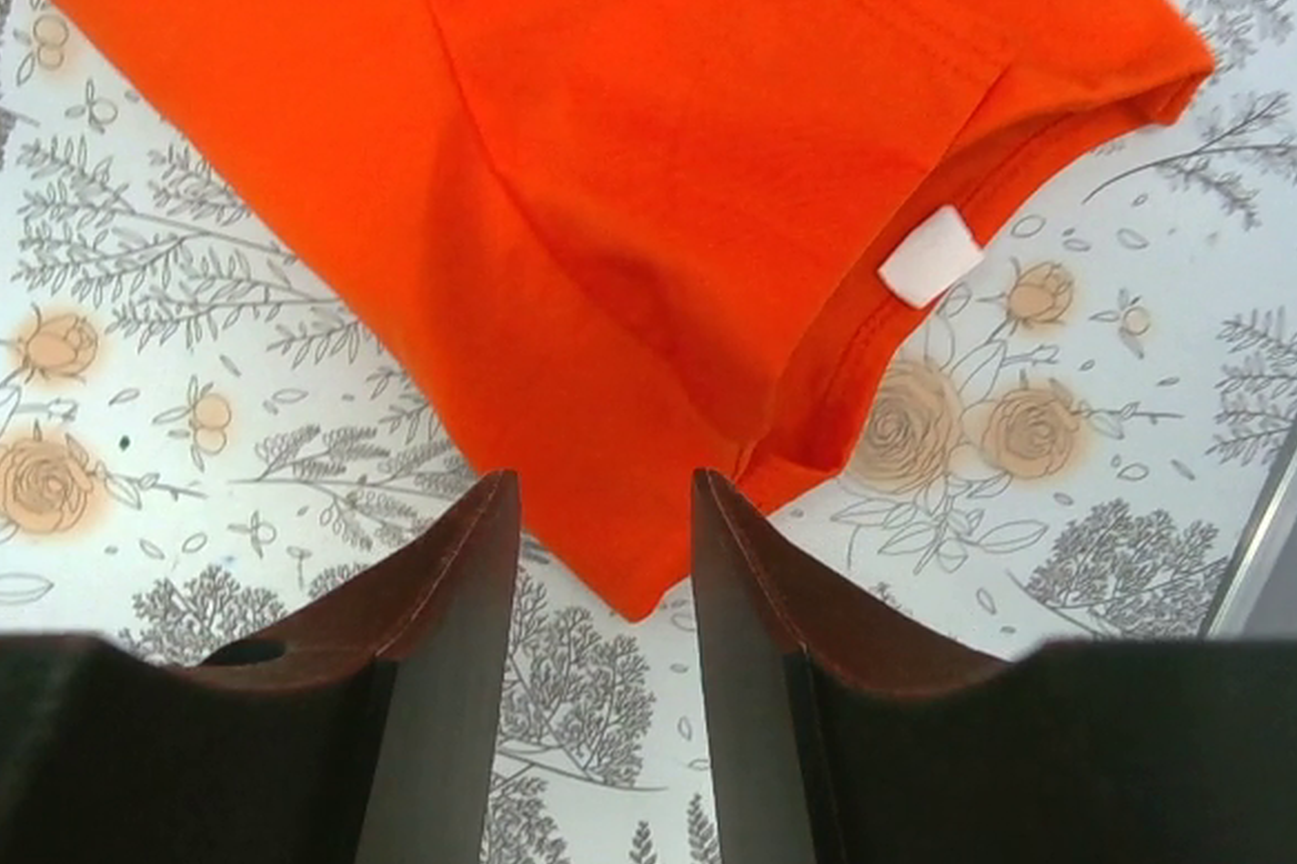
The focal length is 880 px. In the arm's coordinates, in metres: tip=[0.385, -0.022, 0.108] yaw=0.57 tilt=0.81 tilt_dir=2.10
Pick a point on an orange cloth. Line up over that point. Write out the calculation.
Orange cloth: pixel (602, 112)
Spot straight below the gripper: (593, 429)
Offset right in the image ~ 0.003 m
Offset up in the image ~ 0.082 m
Image right, in the arm's axes = (cos(yaw), sin(yaw)) = (cos(0.57), sin(0.57)) = (0.842, 0.540)
Image up, in the arm's axes = (-sin(yaw), cos(yaw)) = (-0.540, 0.842)
Move = offset right * image right + offset up * image up = 0.003 * (0.842, 0.540) + 0.082 * (-0.540, 0.842) = (-0.042, 0.071) m
Target = tip + move = (0.385, -0.022) + (-0.042, 0.071) = (0.343, 0.049) m
Distance to move = sqrt((-0.042)**2 + 0.071**2) = 0.082 m
Lined up before moving (within 0.02 m)? 0.082 >= 0.02, so no
